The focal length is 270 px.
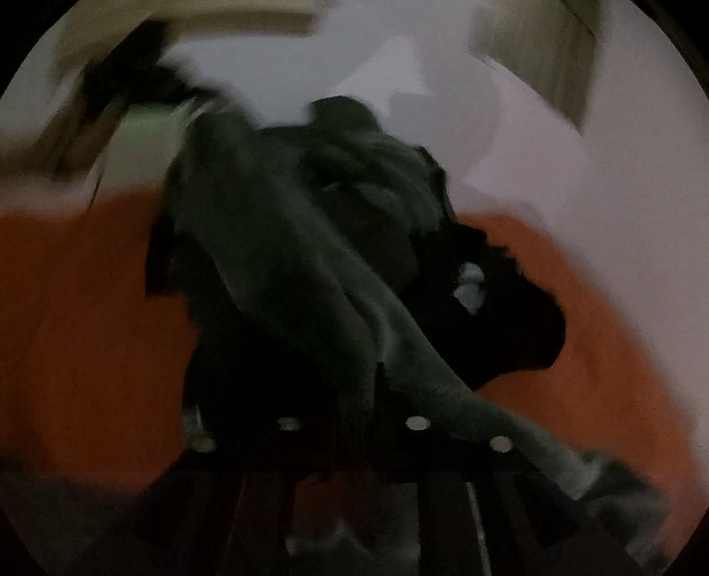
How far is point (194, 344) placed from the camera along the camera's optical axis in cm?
22.7

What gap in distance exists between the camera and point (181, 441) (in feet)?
0.54

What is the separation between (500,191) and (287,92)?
0.61 metres

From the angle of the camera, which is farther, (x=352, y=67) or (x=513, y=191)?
(x=513, y=191)

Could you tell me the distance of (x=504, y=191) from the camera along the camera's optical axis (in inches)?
25.85

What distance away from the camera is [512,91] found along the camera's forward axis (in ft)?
1.43

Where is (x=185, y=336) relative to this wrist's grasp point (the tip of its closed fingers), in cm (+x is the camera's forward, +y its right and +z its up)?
(10.1, -16.4, 0.0)

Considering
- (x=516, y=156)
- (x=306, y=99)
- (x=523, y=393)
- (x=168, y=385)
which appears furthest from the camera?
(x=516, y=156)

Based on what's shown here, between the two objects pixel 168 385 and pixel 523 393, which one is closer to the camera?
pixel 168 385

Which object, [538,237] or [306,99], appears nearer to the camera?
[306,99]

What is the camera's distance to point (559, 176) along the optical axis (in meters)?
0.65

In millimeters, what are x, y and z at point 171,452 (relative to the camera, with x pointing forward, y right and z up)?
(157, -145, -123)

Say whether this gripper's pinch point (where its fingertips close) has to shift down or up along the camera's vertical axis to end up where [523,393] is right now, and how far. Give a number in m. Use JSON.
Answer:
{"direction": "down", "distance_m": 0.077}

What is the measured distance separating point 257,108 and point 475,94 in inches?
18.31

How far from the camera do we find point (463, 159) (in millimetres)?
564

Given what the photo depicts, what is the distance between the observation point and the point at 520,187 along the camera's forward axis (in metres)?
0.66

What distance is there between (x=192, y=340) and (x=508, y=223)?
27.51 inches

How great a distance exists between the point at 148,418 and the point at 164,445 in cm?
2.9

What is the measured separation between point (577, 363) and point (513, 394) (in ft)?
0.55

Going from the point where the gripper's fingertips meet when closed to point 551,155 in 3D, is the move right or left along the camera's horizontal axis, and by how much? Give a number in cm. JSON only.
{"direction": "right", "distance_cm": 61.0}

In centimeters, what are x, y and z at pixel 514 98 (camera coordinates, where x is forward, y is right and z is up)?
(45.1, 40.0, 49.5)

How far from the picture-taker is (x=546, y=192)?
687mm

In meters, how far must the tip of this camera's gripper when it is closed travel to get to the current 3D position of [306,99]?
0.48

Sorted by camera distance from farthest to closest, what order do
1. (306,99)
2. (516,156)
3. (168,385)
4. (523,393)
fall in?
(516,156) > (306,99) > (523,393) > (168,385)

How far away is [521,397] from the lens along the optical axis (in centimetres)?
26.3

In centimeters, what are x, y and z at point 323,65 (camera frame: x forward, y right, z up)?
(35.1, -5.2, 41.2)

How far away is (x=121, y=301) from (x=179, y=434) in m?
0.18
